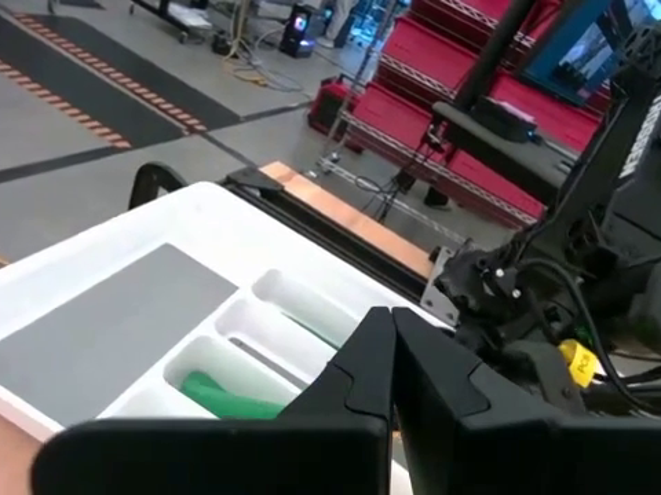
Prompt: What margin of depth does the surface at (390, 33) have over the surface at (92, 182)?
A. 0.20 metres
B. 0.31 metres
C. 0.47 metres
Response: B. 0.31 metres

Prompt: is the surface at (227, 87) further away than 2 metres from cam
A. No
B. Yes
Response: B. Yes

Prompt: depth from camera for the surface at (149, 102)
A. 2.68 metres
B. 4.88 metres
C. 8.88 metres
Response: A. 2.68 metres

